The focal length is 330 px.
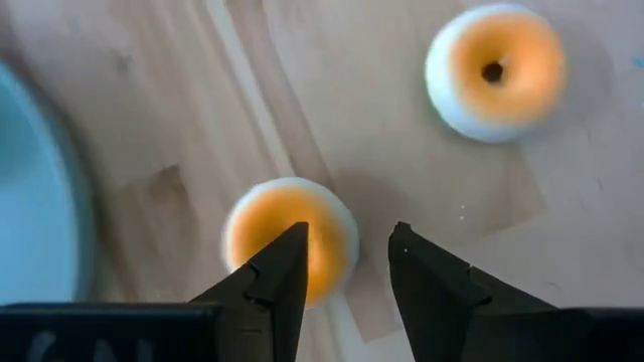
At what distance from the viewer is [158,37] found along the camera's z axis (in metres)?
0.14

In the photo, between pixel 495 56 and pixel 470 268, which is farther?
pixel 495 56

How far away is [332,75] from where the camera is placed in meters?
0.13

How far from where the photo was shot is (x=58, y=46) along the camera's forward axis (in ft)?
0.45

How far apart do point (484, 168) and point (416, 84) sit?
0.143 feet

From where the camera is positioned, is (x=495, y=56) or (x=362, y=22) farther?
(x=362, y=22)

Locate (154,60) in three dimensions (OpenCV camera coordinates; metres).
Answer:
(-0.072, -0.052, 0.136)

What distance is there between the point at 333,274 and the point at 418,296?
0.135ft

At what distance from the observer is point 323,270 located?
0.12 m

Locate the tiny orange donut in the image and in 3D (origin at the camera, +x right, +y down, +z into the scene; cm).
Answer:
(264, 226), at (-2.1, 1.5, 11.5)

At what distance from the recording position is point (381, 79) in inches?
5.21

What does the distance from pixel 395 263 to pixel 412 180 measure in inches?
1.84

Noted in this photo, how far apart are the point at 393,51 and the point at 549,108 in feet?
0.20

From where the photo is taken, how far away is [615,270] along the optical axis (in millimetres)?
128

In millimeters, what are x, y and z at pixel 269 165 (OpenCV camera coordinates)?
(-23, -8, 134)

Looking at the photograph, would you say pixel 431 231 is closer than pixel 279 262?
No

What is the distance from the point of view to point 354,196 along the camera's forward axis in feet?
0.43

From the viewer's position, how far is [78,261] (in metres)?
0.13
